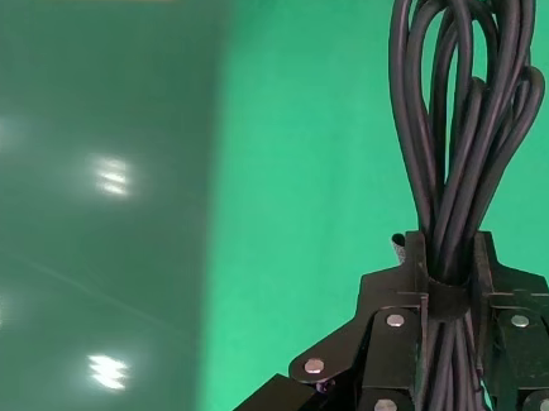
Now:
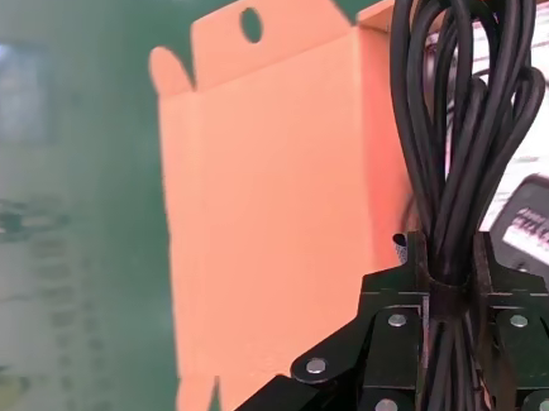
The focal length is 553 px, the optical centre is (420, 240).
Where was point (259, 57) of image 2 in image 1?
out of view
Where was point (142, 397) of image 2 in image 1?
out of view
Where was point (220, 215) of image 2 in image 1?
out of view
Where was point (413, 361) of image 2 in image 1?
on the gripper
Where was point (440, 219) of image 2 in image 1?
on the gripper
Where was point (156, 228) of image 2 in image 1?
out of view
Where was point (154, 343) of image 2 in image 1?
out of view
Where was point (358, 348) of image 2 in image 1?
on the gripper
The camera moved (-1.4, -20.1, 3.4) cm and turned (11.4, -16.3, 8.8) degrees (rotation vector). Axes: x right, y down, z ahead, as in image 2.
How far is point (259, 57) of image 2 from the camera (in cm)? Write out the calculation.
Same point in image 1: out of view, so can't triangulate
Estimated depth ≈ 40.9 cm
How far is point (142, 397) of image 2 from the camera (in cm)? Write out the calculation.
Same point in image 1: out of view, so can't triangulate
Estimated depth ≈ 63.9 cm
